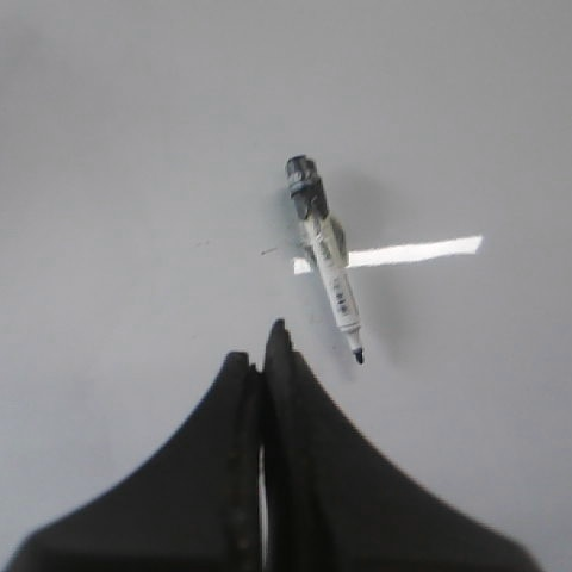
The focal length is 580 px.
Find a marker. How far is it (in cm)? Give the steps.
Location: (322, 231)
Edge pixels: (292, 157), (359, 331)
Size in pixels = √((359 − 292)² + (331 − 157)²) = 186 px
Physical size ≈ 11.7 cm
Distance = focal length × physical size / size in pixels = 580 × 11.7 / 186 = 36.5 cm
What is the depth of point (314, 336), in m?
0.384
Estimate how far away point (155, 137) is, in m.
0.398
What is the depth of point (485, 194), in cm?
39.3
